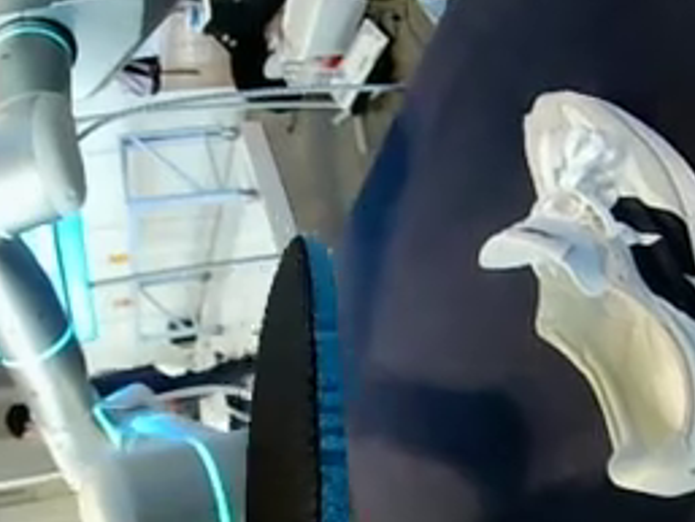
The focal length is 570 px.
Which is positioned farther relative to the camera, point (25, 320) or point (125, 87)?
point (125, 87)

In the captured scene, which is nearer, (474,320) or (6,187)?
(6,187)

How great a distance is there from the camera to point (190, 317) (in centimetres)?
510.1

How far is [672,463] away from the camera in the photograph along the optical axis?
263 millimetres

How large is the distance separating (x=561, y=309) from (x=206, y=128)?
352.1cm

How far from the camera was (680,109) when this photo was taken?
13.47 inches

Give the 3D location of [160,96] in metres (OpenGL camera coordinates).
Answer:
(-1.044, 1.022, -3.183)

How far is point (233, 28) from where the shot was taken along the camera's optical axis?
2.496 meters

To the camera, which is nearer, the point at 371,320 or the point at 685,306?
the point at 685,306

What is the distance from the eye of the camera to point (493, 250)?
30.9 cm

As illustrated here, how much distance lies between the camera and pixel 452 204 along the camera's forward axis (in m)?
0.618

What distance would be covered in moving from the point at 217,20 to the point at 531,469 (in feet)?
7.983

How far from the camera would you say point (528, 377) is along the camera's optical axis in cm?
51.9

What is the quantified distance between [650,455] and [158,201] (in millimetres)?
3611

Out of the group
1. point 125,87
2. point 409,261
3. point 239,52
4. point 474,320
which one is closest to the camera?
point 474,320

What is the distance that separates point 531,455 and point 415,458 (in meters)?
0.247

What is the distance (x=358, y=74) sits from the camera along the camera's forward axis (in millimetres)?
2314

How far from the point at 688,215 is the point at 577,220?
0.272 feet

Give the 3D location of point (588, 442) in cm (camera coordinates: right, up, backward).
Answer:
(21.1, -14.1, -44.3)

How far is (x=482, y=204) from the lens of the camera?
1.867 ft

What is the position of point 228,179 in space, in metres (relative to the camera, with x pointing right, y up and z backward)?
(-0.774, 0.562, -3.780)

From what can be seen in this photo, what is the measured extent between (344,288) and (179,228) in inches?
131.90

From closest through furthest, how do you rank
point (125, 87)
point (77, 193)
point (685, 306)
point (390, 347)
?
point (685, 306)
point (77, 193)
point (390, 347)
point (125, 87)
